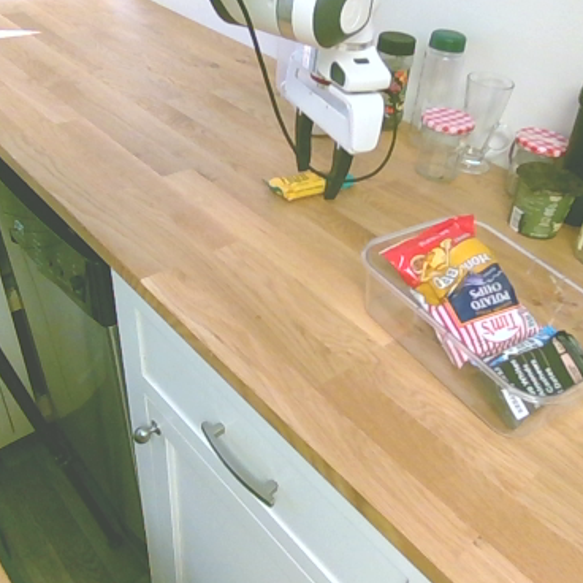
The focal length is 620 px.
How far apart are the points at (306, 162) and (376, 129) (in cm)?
18.2
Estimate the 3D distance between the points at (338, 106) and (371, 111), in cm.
5.5
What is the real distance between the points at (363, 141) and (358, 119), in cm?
3.1
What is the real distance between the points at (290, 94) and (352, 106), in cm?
17.8
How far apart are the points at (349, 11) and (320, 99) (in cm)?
17.0
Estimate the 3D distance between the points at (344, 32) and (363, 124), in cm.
12.3
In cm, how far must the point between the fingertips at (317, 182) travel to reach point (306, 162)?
4.2
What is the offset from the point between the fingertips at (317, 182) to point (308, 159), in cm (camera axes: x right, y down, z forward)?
-1.4, -3.8, 1.5
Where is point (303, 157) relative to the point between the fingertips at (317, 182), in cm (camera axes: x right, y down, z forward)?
-2.1, -4.0, 0.9
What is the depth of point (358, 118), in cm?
75.9
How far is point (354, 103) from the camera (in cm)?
75.1
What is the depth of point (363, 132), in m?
0.77
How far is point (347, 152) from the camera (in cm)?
82.9
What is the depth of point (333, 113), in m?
0.81
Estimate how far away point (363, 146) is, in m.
0.79
